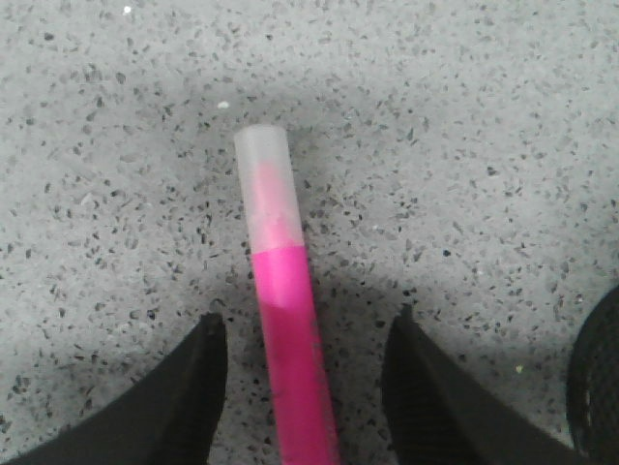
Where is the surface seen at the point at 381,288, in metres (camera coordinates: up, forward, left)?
(-0.022, 0.141, -0.021)

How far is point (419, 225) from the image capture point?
0.145 metres

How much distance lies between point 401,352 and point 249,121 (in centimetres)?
8.1

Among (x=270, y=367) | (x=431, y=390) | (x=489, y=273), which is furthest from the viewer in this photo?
(x=489, y=273)

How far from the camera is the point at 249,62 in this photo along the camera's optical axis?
147mm

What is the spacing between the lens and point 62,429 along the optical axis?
0.127 m

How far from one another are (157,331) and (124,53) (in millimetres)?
82

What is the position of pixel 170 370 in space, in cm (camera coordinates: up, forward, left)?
(-2.8, 8.4, 2.5)

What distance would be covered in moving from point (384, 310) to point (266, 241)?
0.042m

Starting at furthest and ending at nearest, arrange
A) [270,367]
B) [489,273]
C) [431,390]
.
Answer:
[489,273], [270,367], [431,390]

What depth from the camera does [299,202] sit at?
0.143 metres

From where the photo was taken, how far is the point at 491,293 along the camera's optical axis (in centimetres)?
14.4

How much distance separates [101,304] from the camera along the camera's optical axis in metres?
0.132

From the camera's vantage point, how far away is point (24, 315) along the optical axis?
0.130m

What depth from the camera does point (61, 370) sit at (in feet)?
0.423

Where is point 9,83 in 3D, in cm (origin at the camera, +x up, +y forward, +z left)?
(3.7, 13.9, 8.7)

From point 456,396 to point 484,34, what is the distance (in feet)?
0.403

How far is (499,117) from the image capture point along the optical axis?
0.505ft

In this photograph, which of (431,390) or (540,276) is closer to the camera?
(431,390)

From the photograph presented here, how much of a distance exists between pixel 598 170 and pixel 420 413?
0.357 ft

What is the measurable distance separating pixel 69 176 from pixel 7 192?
0.66 inches

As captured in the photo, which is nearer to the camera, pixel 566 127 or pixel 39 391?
pixel 39 391

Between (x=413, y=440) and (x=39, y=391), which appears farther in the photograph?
(x=39, y=391)
